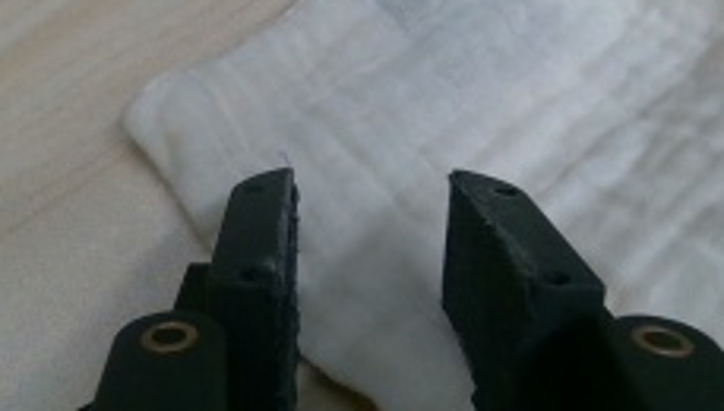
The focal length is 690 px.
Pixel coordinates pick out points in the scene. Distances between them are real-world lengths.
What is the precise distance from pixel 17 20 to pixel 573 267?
4.42 inches

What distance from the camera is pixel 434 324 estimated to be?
0.100 meters

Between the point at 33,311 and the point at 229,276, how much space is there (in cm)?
5.4

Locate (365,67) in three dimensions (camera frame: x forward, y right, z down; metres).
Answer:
(0.134, 0.000, -0.027)

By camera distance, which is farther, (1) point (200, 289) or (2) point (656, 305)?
(2) point (656, 305)

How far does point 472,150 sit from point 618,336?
6.4cm

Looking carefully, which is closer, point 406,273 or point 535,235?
point 535,235

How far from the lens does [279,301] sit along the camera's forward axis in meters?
0.074

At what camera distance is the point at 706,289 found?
12.4cm

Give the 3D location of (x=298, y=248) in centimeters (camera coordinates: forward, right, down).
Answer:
(11.2, -1.1, 0.7)

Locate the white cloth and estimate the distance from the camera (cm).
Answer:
(668,124), 13.7 cm

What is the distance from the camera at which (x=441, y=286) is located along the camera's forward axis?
10.4 cm

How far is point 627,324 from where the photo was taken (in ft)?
0.238

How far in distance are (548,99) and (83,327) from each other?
0.095 metres

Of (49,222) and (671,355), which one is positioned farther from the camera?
(49,222)

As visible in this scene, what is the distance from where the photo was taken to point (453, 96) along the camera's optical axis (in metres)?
0.134

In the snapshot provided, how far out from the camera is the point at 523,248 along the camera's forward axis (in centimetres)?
7.8

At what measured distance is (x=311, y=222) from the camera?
0.120 m
